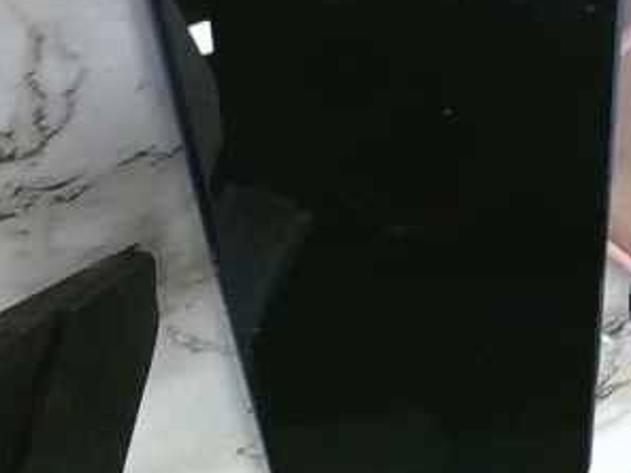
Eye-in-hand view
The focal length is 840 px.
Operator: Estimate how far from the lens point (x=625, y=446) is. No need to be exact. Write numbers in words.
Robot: Twenty-two centimetres
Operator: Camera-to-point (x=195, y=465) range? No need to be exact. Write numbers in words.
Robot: Nineteen centimetres
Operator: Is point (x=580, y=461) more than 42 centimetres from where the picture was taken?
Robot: No
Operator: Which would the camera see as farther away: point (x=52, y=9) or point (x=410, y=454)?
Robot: Point (x=410, y=454)
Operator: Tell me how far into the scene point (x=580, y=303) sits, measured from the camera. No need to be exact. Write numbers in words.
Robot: Sixteen centimetres
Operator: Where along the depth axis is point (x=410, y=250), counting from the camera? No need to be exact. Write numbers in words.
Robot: Fifteen centimetres
